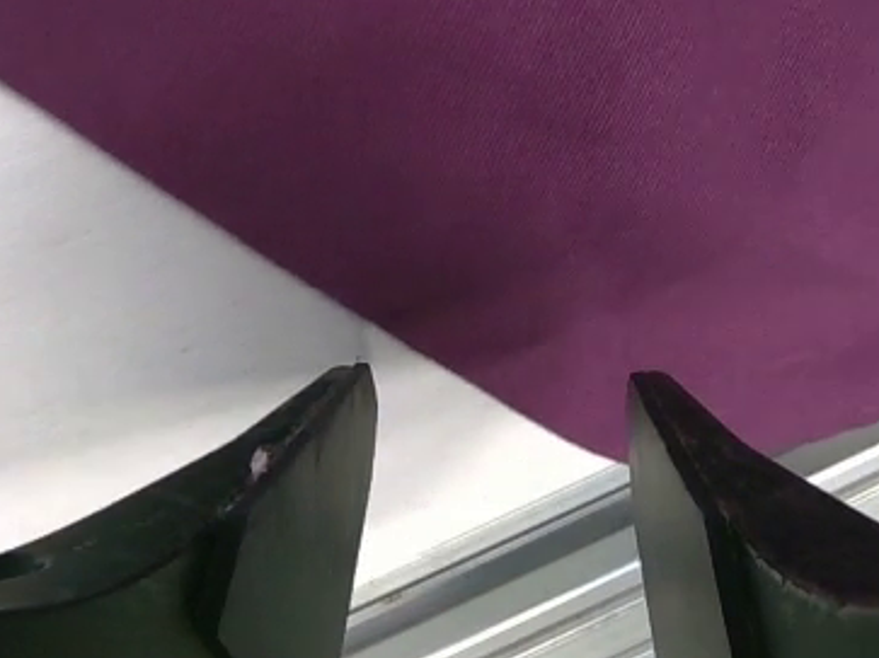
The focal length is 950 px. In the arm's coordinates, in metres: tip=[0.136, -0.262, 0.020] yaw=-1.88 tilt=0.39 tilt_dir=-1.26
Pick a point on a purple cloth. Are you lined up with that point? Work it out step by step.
Purple cloth: at (730, 39)
Where the gripper would land: (476, 335)
Error right in the image ≈ 0.039 m
Error up in the image ≈ 0.047 m
Image right, in the arm's axes = (cos(yaw), sin(yaw)) = (cos(-1.88), sin(-1.88)) = (-0.304, -0.953)
Image up, in the arm's axes = (-sin(yaw), cos(yaw)) = (0.953, -0.304)
Move = error right · image right + error up · image up = 0.039 · (-0.304, -0.953) + 0.047 · (0.953, -0.304) = (0.033, -0.051) m
Goal = tip + move = (0.136, -0.262) + (0.033, -0.051) = (0.169, -0.313) m
Distance to move = √(0.033² + (-0.051)²) = 0.061 m
Lined up (within 0.02 m)? 0.061 ≥ 0.02, so no
